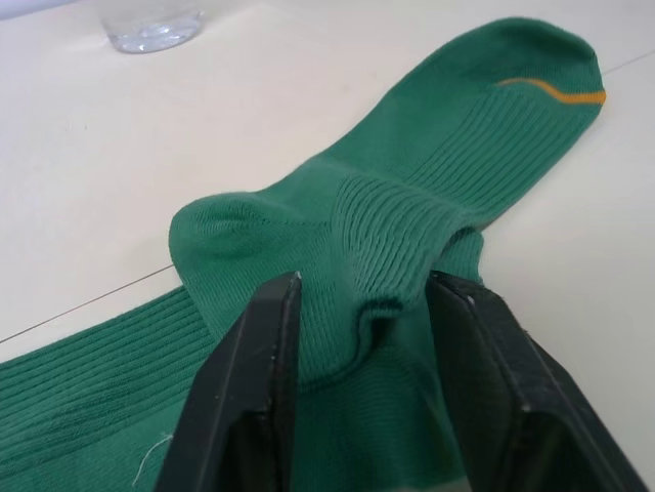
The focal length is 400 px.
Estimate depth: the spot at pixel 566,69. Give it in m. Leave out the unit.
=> 0.164
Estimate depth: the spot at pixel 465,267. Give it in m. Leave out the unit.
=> 0.112
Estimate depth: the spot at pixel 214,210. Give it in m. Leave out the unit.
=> 0.132
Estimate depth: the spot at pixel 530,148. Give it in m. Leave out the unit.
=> 0.149
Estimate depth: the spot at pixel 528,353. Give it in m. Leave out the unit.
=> 0.063
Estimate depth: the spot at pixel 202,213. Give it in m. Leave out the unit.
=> 0.133
